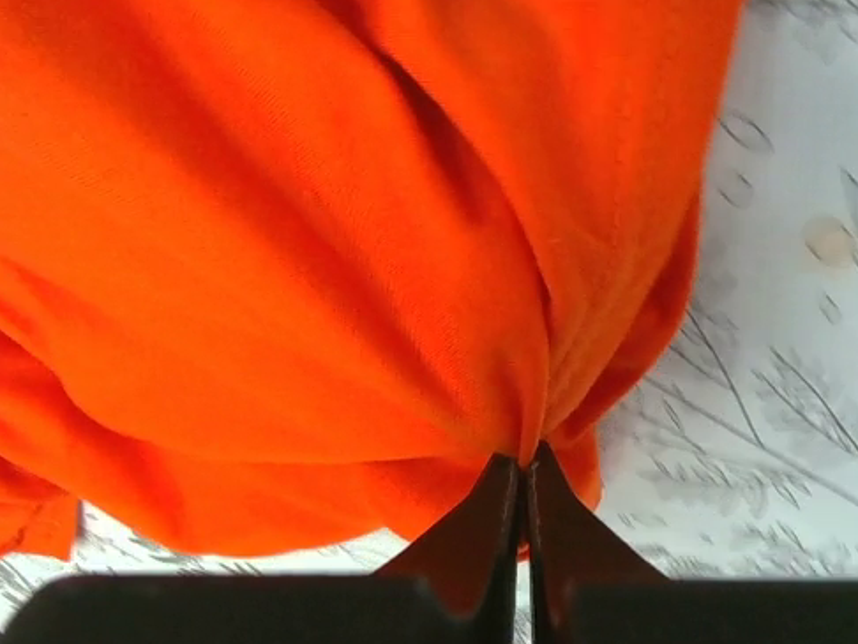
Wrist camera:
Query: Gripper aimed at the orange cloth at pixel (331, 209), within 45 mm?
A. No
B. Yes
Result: A
